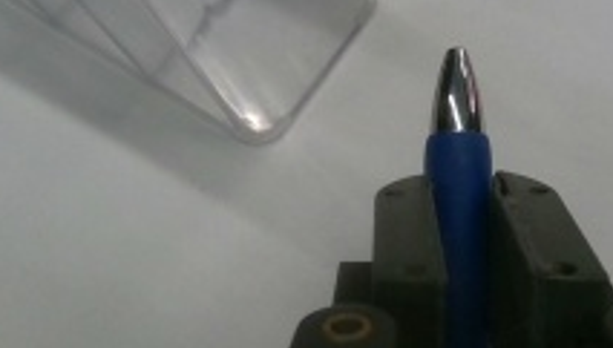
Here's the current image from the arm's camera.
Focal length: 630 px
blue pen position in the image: [456, 179]
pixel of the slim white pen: Not found
